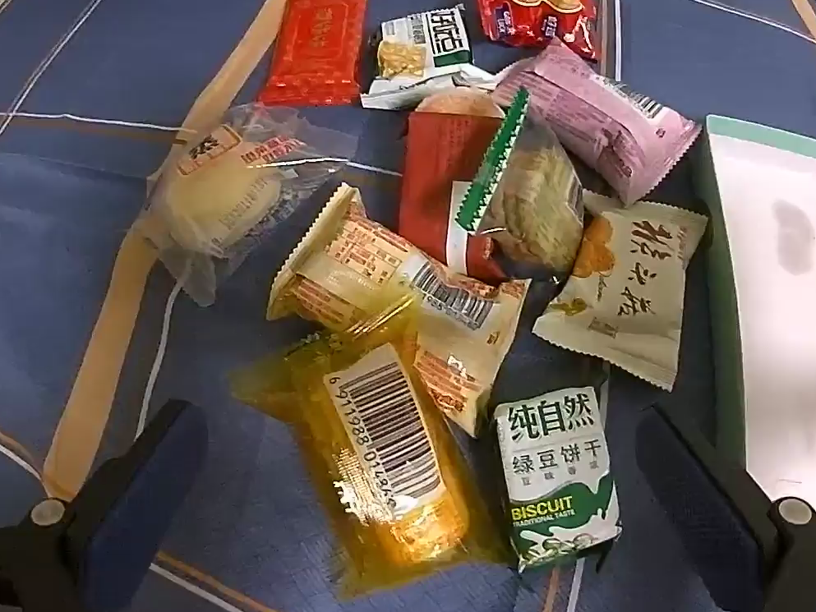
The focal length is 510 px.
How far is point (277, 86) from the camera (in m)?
0.268
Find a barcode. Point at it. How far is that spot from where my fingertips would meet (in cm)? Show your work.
Where the fingertips would meet: pixel (417, 390), depth ≈ 13.1 cm
Barcode: pixel (454, 301), depth ≈ 18.5 cm
Ahead = object depth − fingertip depth = 18.5 − 13.1 = 5.4 cm
Right of the fingertips ≈ 1.4 cm
Down from the fingertips ≈ -1.9 cm
Straight-line distance = √(ahead² + right² + down²) = √(5.4² + 1.4² + (-1.9)²) = 5.9 cm
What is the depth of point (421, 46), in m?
0.257
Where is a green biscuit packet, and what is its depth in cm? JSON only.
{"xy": [550, 439], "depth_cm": 17.0}
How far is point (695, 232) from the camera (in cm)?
21.8
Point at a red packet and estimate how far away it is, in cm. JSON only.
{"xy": [318, 49], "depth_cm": 27.9}
